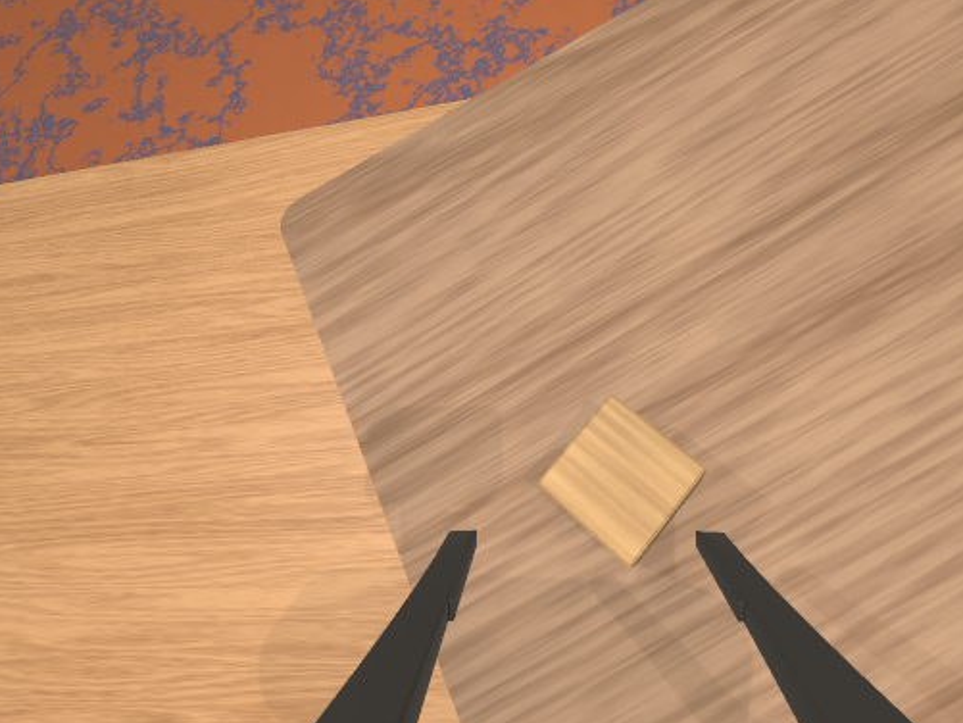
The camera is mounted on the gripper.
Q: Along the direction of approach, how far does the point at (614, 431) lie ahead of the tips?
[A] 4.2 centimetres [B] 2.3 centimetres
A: [B]
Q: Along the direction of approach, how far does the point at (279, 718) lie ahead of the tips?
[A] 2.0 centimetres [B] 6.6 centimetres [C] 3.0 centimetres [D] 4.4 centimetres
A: [D]
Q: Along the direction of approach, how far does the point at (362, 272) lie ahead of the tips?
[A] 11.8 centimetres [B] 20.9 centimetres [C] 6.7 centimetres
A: [A]
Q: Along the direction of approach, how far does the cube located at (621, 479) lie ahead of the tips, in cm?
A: 1.7 centimetres
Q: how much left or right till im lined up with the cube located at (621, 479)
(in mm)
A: right: 12 millimetres
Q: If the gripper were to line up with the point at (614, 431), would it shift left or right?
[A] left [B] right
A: [B]
